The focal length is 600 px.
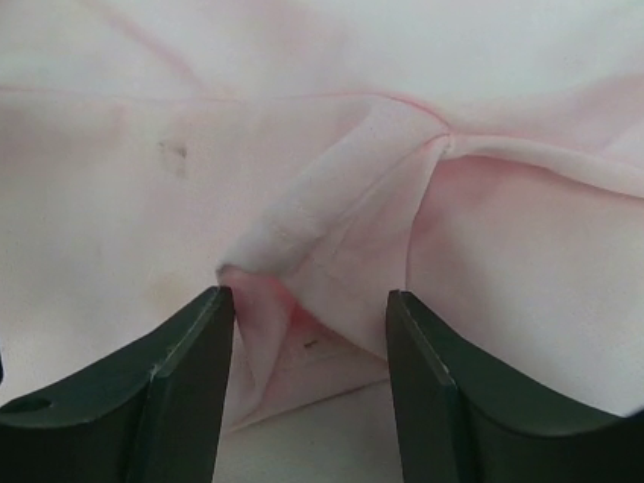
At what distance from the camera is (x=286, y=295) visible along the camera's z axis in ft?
0.501

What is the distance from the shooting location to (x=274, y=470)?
148 millimetres

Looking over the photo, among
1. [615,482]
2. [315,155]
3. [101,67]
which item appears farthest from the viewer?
[101,67]

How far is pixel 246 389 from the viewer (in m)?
0.154

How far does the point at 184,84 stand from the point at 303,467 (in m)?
0.115

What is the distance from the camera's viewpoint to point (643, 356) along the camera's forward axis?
0.140 meters

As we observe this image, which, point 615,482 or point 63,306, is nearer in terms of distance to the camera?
point 615,482

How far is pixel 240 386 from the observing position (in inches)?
6.07

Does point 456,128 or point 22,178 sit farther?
point 22,178

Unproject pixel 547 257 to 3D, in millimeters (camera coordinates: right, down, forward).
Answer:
(57, 4, 150)

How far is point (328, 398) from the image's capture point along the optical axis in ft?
0.494

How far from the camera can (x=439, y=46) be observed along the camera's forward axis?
0.543ft

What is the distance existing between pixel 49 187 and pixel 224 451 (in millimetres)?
94

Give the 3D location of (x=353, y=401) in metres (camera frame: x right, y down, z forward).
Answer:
(0.008, 0.040, 0.149)

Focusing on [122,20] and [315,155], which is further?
[122,20]

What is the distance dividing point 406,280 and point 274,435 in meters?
0.052

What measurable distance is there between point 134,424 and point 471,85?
0.393 ft

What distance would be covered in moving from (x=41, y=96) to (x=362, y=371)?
0.132m

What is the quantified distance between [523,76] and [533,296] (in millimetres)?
57

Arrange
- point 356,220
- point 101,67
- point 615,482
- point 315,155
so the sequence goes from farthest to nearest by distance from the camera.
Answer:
point 101,67
point 315,155
point 356,220
point 615,482

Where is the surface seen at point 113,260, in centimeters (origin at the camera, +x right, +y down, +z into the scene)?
(-6.0, 0.5, 17.0)

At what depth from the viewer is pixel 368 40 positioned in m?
0.171

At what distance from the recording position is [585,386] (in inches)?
5.55
